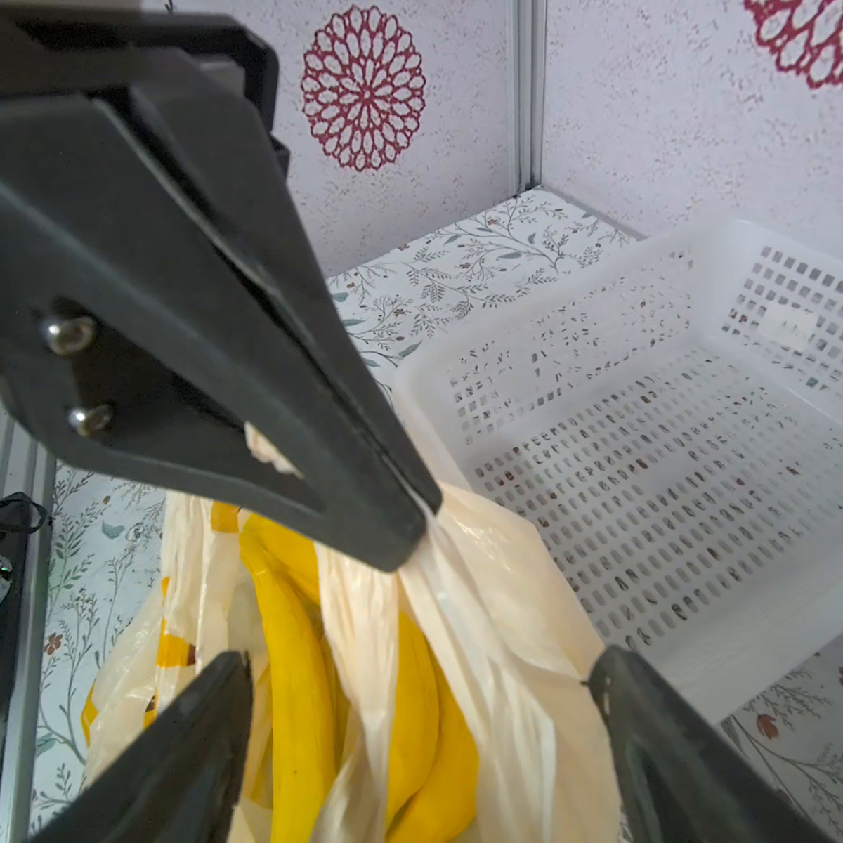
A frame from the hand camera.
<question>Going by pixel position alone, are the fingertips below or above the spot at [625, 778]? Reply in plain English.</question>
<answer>The fingertips appear above the spot at [625, 778] in the picture.</answer>
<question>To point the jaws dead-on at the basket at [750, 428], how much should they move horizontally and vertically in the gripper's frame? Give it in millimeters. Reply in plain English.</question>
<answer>The sideways and vertical offset from the gripper's axis to the basket at [750, 428] is 265 millimeters right and 98 millimeters down.</answer>
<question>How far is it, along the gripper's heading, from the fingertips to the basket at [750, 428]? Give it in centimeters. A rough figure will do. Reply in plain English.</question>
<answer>The gripper's remaining advance to be level with the basket at [750, 428] is 29 centimeters.</answer>
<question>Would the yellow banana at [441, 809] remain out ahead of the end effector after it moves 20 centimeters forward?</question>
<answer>No.</answer>
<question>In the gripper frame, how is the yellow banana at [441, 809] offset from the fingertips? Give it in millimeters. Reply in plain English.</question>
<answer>In gripper coordinates, the offset from the fingertips to the yellow banana at [441, 809] is 5 millimeters right, 193 millimeters down and 70 millimeters forward.</answer>
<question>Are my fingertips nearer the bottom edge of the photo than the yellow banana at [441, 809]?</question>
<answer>No.</answer>
